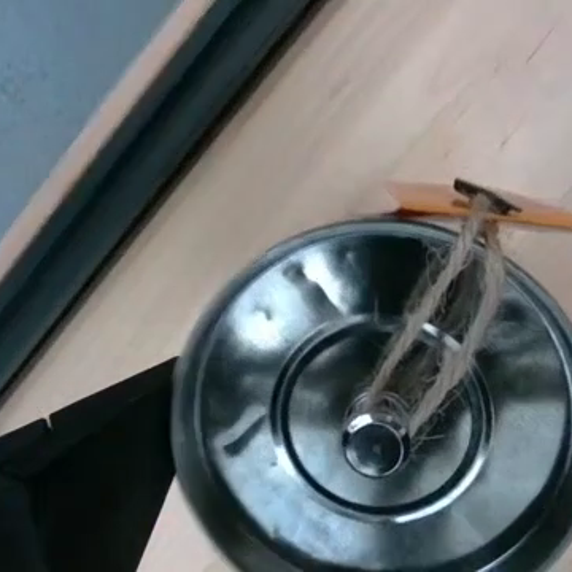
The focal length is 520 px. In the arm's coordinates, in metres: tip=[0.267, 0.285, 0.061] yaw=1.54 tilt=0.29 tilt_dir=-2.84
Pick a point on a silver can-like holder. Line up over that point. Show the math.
Silver can-like holder: at (386, 382)
Spot straight below the gripper: (380, 381)
Error right in the picture ≈ 0.001 m
Error up in the picture ≈ 0.005 m
Picture right, in the arm's axes = (cos(yaw), sin(yaw)) = (cos(1.54), sin(1.54)) = (0.031, 1.000)
Picture up, in the arm's axes = (-sin(yaw), cos(yaw)) = (-1.000, 0.031)
Move = error right × picture right + error up × picture up = 0.001 × (0.031, 1.000) + 0.005 × (-1.000, 0.031) = (-0.005, 0.001) m
Goal = tip + move = (0.267, 0.285) + (-0.005, 0.001) = (0.262, 0.286) m
Distance to move = √((-0.005)² + 0.001²) = 0.005 m
Lined up to begin with (within 0.02 m)? 0.005 < 0.02, so yes
